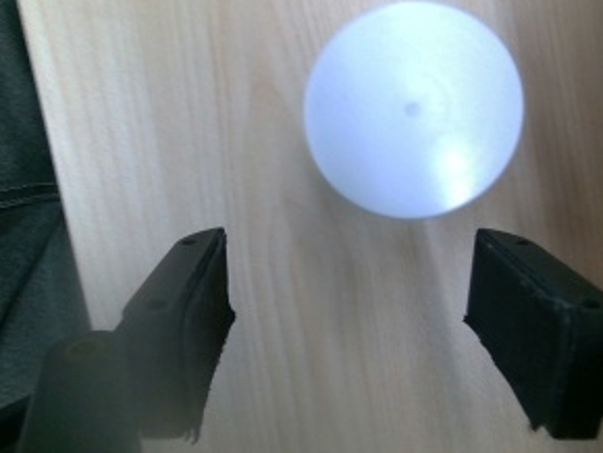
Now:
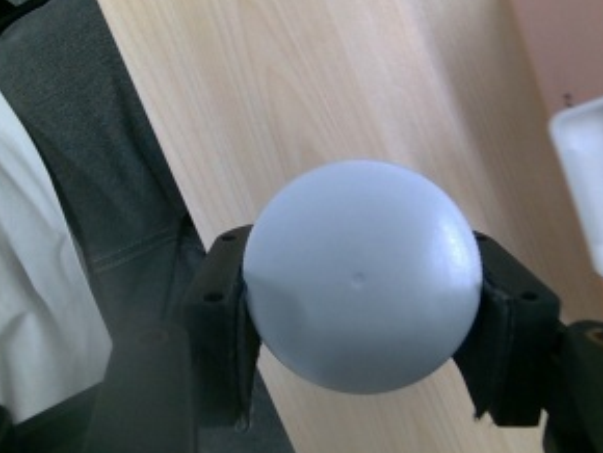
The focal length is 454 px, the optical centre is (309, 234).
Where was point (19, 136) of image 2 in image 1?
out of view
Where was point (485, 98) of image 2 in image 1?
[563, 66]
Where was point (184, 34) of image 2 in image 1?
out of view
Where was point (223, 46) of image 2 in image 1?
out of view
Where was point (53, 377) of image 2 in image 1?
out of view
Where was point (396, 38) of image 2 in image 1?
out of view
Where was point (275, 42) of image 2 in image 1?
out of view
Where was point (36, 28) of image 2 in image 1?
out of view
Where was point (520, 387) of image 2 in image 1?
on the gripper
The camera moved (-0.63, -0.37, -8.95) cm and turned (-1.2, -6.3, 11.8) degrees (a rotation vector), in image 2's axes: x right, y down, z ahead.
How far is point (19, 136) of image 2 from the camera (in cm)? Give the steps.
Match in image 1: out of view, so can't triangulate
Depth by eye ≈ 30.6 cm
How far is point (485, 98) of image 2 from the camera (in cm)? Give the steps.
Match in image 1: (563, 66)
Lens distortion: small
Without the rotation = (563, 66) rotated by (1.2, 6.3, -11.8) degrees = (590, -14)
Shift in y = -14 − 98 = -112 px
Pixels from centre = -14 − 234 = -248 px
Depth = (focal length × move down − pixels from centre × move ahead) / shift = (454 × (-0.37) − (-248) × (-8.95)) / (-112) = (-167.98 − 2219.6) / (-112) = -2387.58 / (-112) = 21.3 cm
